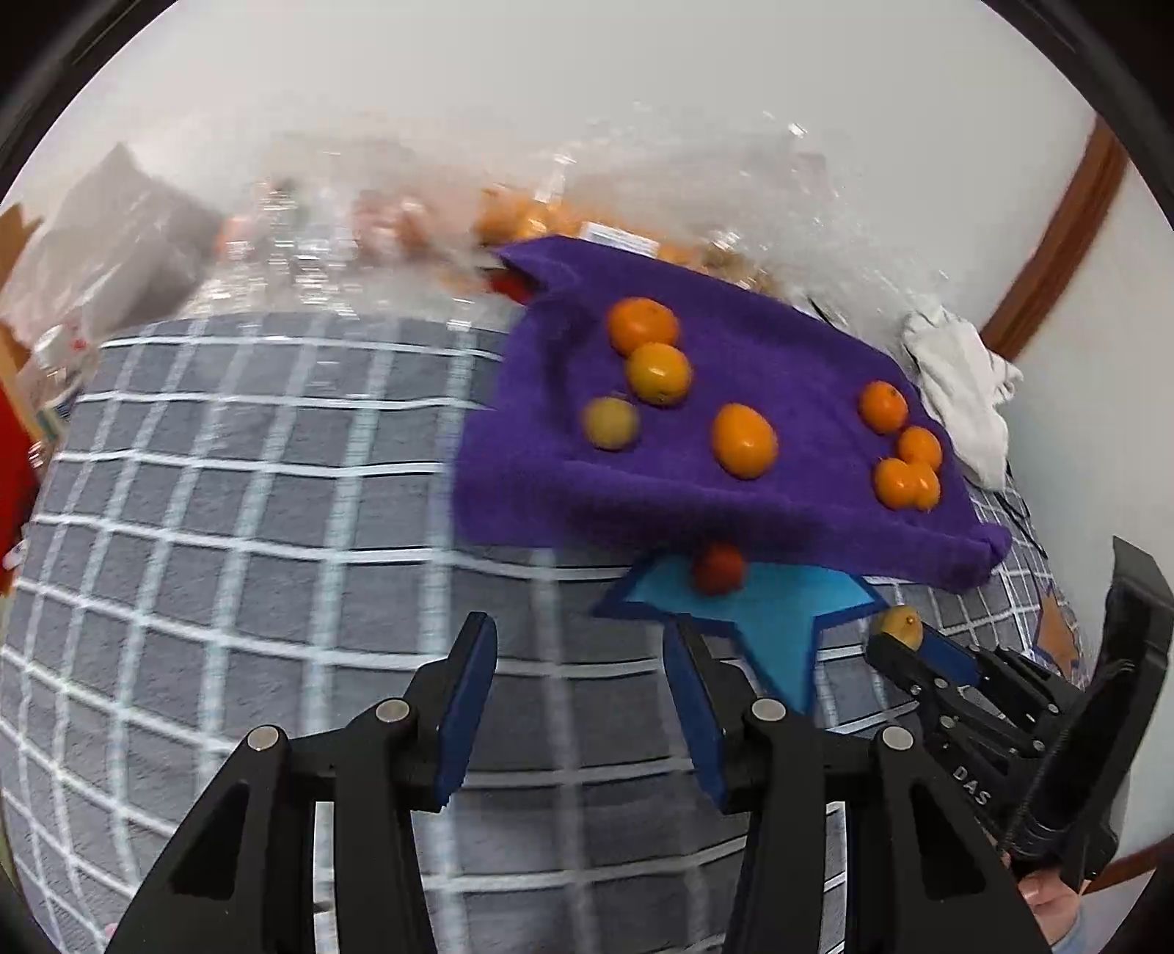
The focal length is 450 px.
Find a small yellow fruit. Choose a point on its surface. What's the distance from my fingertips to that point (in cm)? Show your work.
Where the fingertips would meet: pixel (579, 628), depth ~ 13.1 cm
Small yellow fruit: pixel (609, 419), depth ~ 19.8 cm
Ahead = object depth - fingertip depth = 19.8 - 13.1 = 6.7 cm
Right of the fingertips ~ 1.3 cm
Down from the fingertips ~ -7.5 cm
Total distance = sqrt(ahead**2 + right**2 + down**2) = sqrt(6.7**2 + 1.3**2 + (-7.5)**2) = 10.1 cm
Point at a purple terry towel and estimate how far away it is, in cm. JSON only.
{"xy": [532, 481], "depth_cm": 15.0}
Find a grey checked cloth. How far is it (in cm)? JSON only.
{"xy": [242, 548], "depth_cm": 14.2}
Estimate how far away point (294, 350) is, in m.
0.193
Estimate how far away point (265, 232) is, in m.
0.181
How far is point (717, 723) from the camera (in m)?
0.073
